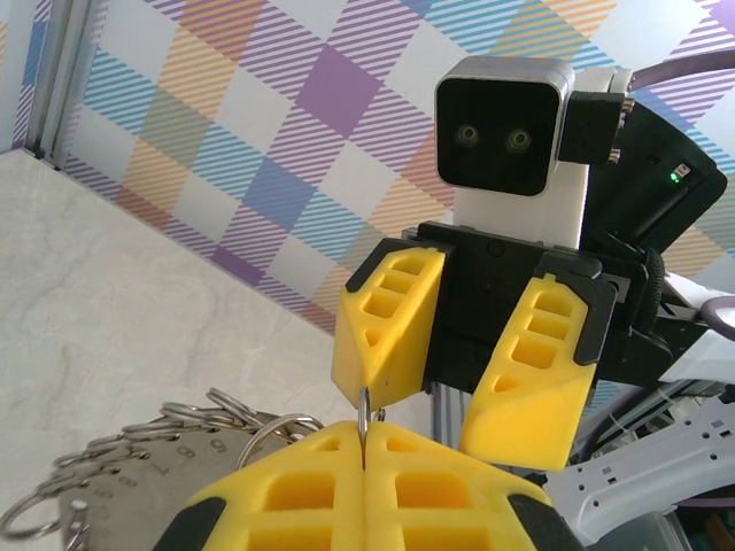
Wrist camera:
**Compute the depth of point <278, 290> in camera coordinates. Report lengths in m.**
0.767 meters from the camera.

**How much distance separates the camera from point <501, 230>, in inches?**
Somewhere near 7.4 inches.

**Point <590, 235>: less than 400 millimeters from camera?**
yep

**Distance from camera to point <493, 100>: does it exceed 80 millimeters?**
yep

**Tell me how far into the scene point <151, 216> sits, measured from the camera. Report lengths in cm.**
The depth is 73.0 centimeters.

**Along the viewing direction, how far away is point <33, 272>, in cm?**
Depth: 49.4 centimeters.

